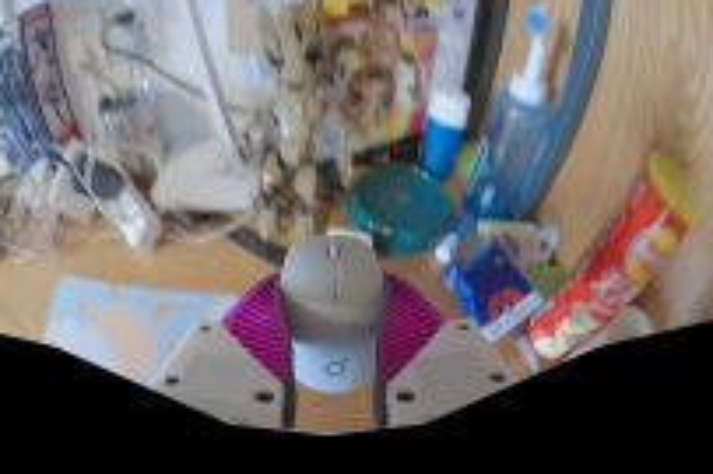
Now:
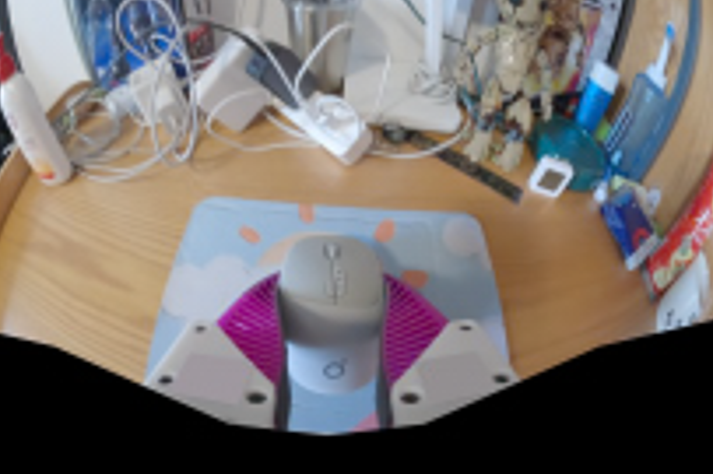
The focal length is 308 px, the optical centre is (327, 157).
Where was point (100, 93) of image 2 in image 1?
[12, 186]
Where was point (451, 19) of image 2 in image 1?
[258, 86]
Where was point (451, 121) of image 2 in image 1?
[246, 198]
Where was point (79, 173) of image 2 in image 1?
[3, 254]
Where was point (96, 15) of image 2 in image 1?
[0, 125]
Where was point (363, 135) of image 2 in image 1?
[151, 226]
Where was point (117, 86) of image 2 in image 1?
[21, 182]
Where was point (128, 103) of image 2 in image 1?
[29, 197]
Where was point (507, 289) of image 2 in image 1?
hidden
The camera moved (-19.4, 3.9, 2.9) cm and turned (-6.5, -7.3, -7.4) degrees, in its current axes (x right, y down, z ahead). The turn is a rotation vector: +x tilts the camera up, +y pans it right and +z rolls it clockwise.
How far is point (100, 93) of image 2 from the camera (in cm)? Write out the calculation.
Match in image 1: (12, 186)
Lens distortion: too large to triangulate
Depth by eye ≈ 37.2 cm
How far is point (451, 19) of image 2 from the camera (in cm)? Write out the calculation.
Match in image 1: (258, 86)
Lens distortion: too large to triangulate
Depth by eye ≈ 36.3 cm
